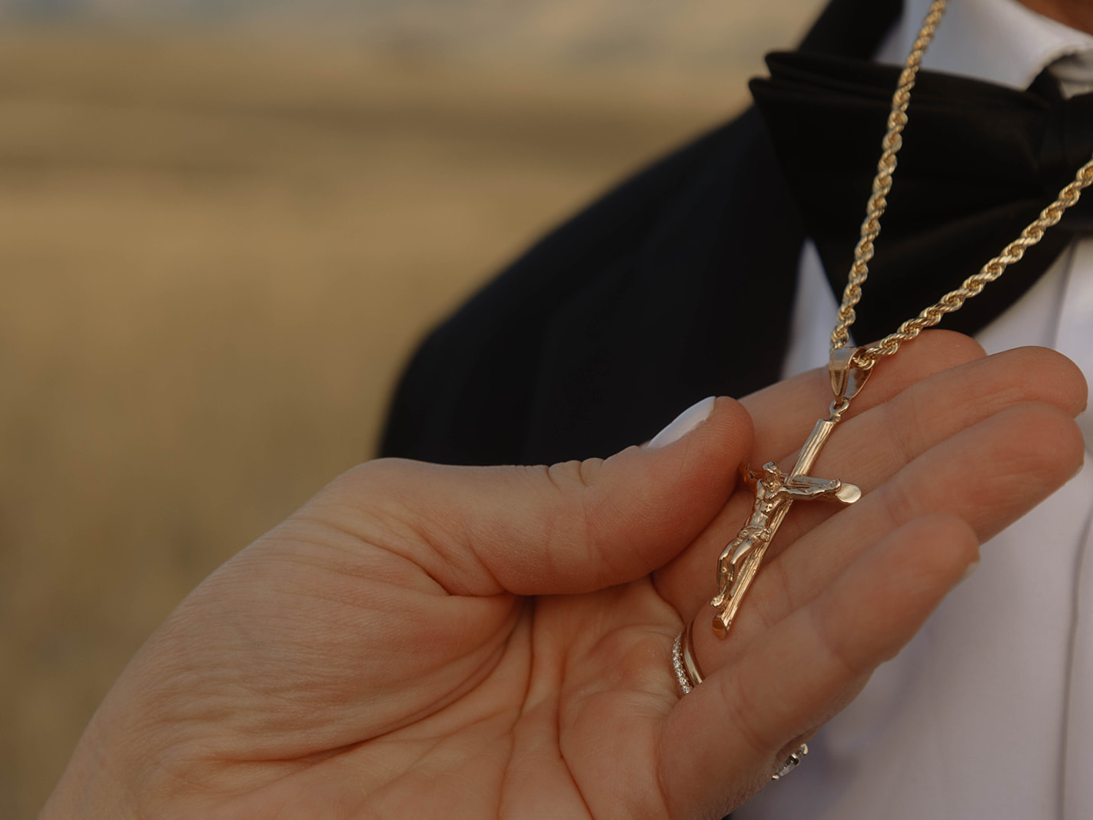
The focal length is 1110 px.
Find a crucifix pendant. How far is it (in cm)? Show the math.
Location: (783, 496)
Endpoints: (712, 629), (859, 348)
Size in the image = √((859 − 712)² + (629 − 348)²) = 317 px
Real size ≈ 4.6 cm
Depth = focal length × real size / size in the image = 1110 × 4.6 / 317 = 16.1 cm
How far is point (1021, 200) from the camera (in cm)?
17.7
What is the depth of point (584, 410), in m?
0.22
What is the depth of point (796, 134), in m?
0.19
